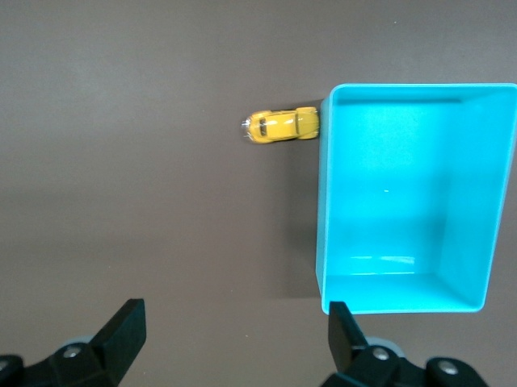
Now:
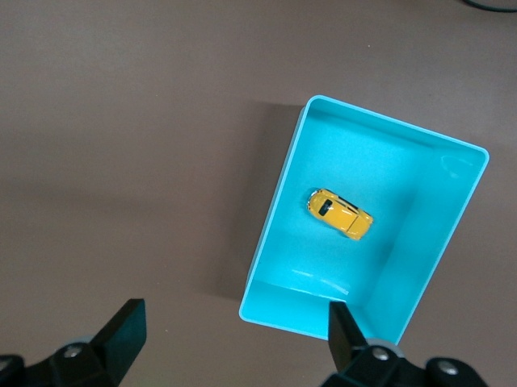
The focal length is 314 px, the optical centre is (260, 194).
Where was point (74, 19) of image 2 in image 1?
[119, 55]
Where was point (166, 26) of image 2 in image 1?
[202, 43]
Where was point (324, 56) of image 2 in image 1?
[354, 39]
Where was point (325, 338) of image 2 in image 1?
[412, 309]
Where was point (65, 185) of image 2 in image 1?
[131, 211]
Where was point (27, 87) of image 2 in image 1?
[85, 126]
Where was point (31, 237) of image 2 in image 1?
[107, 267]
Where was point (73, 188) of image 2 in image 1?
[139, 212]
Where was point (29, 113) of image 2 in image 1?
[90, 150]
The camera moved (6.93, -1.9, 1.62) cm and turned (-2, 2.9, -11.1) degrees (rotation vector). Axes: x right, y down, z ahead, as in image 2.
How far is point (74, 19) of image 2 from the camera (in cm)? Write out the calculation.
Match in image 1: (119, 55)
Lens distortion: small
Without the rotation = (119, 55) rotated by (2, -2.9, 11.1) degrees = (129, 11)
Parallax in x = 129 - 74 = 55 px
Pixels from centre = 129 - 260 = -131 px
Depth = (focal length * move right - pixels from centre * move ahead) / parallax = (314 * 6.93 - (-131) * 1.62) / 55 = (2176.02 - (-212.22)) / 55 = 2388.24 / 55 = 43.4 cm
